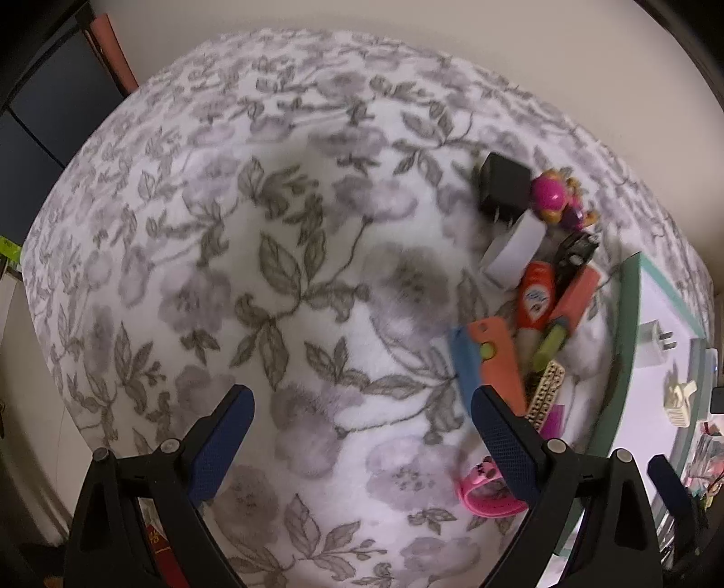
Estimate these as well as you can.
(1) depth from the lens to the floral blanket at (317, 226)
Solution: Somewhere near 20.3 cm.
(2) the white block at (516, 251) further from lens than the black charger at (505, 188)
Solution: No.
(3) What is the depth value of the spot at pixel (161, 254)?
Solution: The spot at pixel (161, 254) sits about 19.9 cm away.
